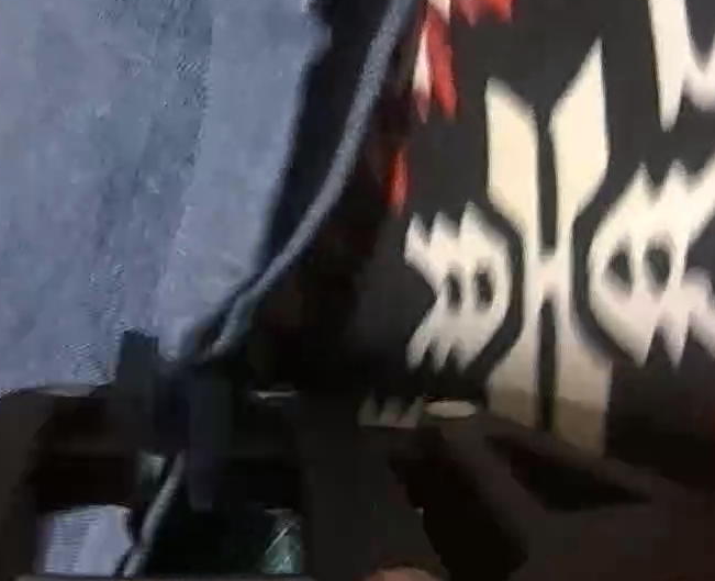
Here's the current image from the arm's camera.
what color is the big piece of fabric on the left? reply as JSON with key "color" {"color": "blue"}
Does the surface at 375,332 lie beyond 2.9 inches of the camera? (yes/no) Yes
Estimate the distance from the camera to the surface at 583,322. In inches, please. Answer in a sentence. Its depth is about 4.7 inches.
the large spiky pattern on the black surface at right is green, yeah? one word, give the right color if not White
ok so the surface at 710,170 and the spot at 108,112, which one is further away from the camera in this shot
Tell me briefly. The spot at 108,112.
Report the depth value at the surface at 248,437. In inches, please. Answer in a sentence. The surface at 248,437 sits about 3.9 inches away.
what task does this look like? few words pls Handling cloth items
